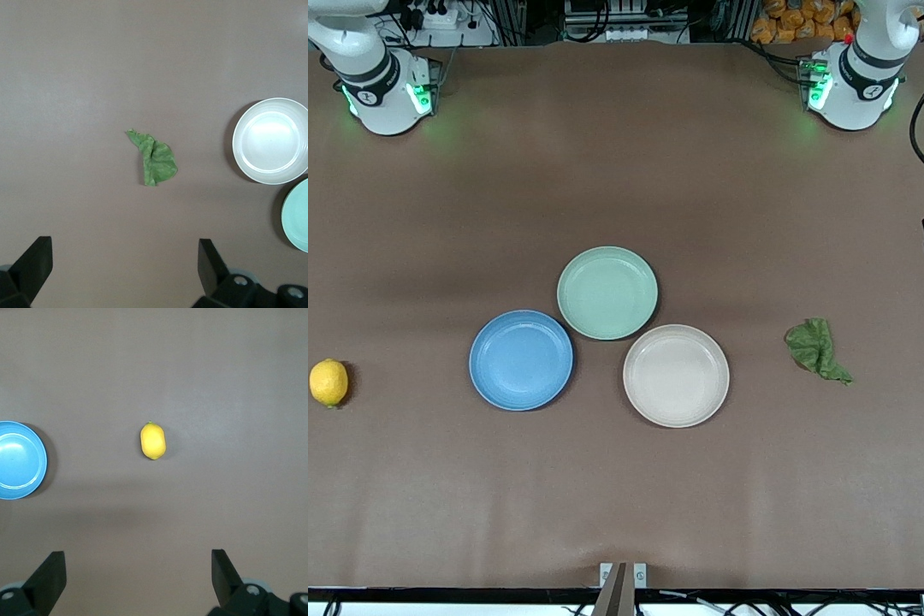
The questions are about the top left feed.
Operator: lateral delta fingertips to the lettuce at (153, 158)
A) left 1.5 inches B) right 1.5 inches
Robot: B)
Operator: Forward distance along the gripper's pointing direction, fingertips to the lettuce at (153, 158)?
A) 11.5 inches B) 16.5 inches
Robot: B)
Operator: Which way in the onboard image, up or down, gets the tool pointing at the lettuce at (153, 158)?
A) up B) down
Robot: A)
